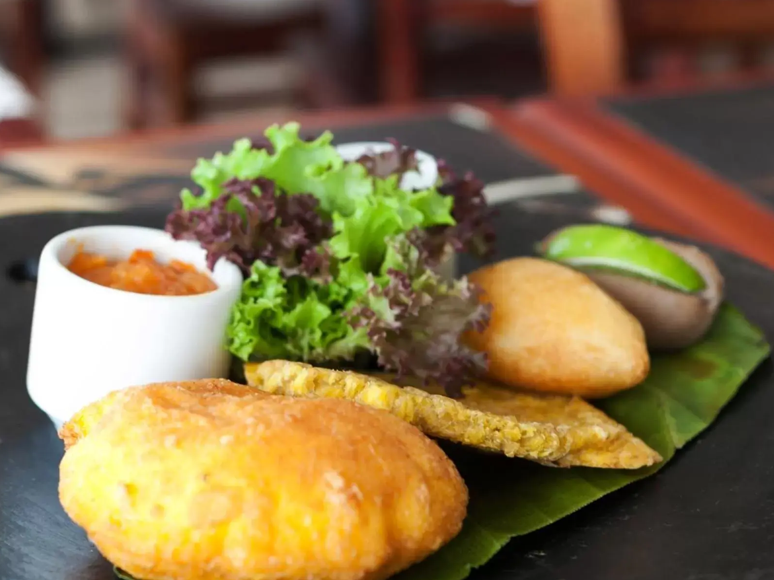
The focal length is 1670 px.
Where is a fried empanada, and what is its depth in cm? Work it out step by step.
Location: (254, 490)
Edge pixels: (63, 472), (463, 508)
Size in pixels = sqrt((463 - 63)^2 + (508 - 472)^2) = 402 px
Physical size: about 9.2 cm
Distance from the camera = focal length * physical size / size in pixels = 1670 * 9.2 / 402 = 38.2 cm
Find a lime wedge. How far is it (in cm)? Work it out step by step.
Location: (620, 256)
Edge pixels: (548, 236), (702, 278)
Size in pixels = sqrt((702 - 548)^2 + (278 - 236)^2) = 160 px
Physical size: about 4.9 cm
Distance from the camera = focal length * physical size / size in pixels = 1670 * 4.9 / 160 = 51.1 cm
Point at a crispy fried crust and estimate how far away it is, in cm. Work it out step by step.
Location: (477, 416)
Edge pixels: (246, 369), (659, 458)
Size in pixels = sqrt((659 - 246)^2 + (458 - 369)^2) = 422 px
Physical size: about 10.9 cm
Distance from the camera = focal length * physical size / size in pixels = 1670 * 10.9 / 422 = 43.1 cm
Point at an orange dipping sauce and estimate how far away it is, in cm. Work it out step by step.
Location: (141, 274)
Edge pixels: (67, 266), (217, 286)
Size in pixels = sqrt((217 - 67)^2 + (286 - 266)^2) = 151 px
Physical size: about 4.4 cm
Distance from the camera = focal length * physical size / size in pixels = 1670 * 4.4 / 151 = 48.7 cm
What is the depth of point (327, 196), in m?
0.512
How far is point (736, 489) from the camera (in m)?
0.428
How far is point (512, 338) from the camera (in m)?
0.482
